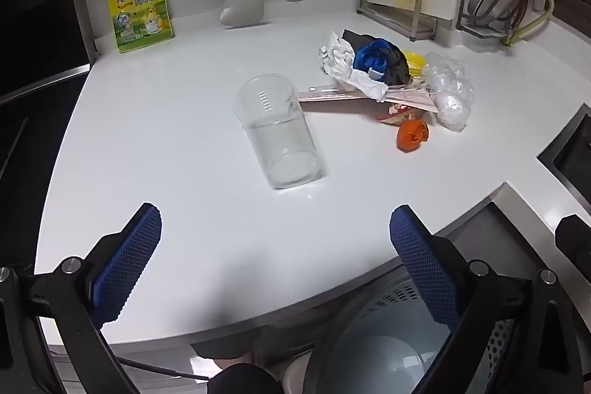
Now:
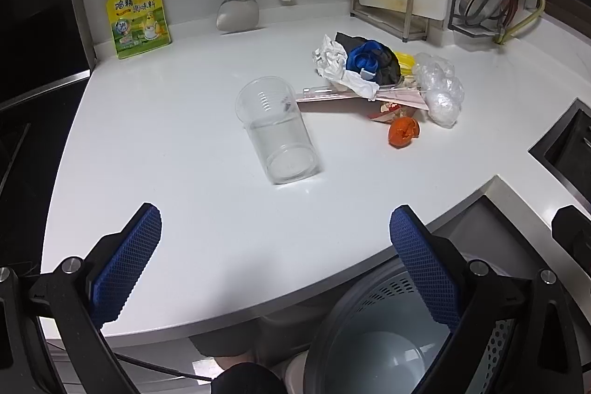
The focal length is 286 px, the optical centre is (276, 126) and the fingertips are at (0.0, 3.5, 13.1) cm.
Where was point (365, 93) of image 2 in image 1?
[373, 94]
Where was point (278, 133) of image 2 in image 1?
[280, 134]
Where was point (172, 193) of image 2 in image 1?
[170, 193]
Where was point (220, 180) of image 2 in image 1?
[219, 182]
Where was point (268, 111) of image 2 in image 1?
[269, 111]
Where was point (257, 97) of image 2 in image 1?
[257, 95]
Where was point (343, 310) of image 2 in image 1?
[346, 317]
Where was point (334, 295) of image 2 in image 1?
[338, 303]
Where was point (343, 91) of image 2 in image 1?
[350, 91]
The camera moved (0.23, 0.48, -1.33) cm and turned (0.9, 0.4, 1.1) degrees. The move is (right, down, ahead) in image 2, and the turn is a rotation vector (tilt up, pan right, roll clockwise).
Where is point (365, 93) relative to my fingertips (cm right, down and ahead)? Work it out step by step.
In image 1: (373, 94)
Lens distortion: small
Without the rotation = (373, 94) rotated by (-0.9, -0.4, -1.1) degrees = (370, 97)
Disparity in x = 370 - 365 = 5 px, too small to triangulate
Estimated depth ≈ 30.6 cm
Right of the camera ≈ 9.9 cm
Down from the camera ≈ -3.6 cm
From the fingertips = (right, down, depth) - fingertips = (9.9, -3.6, 30.6) - (0.0, 3.5, 13.1) = (9.9, -7.1, 17.5) cm
Is that point where the fingertips would close? no
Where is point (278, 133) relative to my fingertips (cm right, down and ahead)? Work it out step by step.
In image 1: (280, 134)
Lens distortion: small
Without the rotation = (280, 134) rotated by (-0.9, -0.4, -1.1) degrees = (278, 138)
Disparity in y = 138 - 133 = 5 px, too small to triangulate
Estimated depth ≈ 28.5 cm
Right of the camera = (x - centre x) * depth / focal length = (278 - 276) * 28.5 / 286 = 0.2 cm
Down from the camera = (y - centre y) * depth / focal length = (133 - 126) * 28.5 / 286 = 0.7 cm
From the fingertips = (right, down, depth) - fingertips = (0.2, 0.7, 28.5) - (0.0, 3.5, 13.1) = (0.2, -2.8, 15.4) cm
Is that point where the fingertips would close? no
